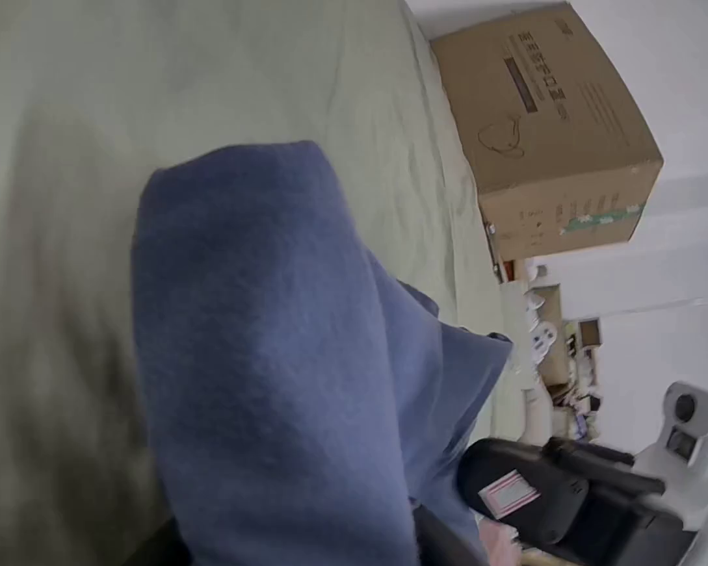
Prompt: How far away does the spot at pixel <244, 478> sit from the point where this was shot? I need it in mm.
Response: 49

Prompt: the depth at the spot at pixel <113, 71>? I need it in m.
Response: 0.080

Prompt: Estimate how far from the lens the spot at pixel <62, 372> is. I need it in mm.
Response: 58

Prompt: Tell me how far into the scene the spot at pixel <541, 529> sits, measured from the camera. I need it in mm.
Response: 123

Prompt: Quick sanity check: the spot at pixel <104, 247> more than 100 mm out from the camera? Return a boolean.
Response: False

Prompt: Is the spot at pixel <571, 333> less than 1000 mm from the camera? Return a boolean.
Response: False

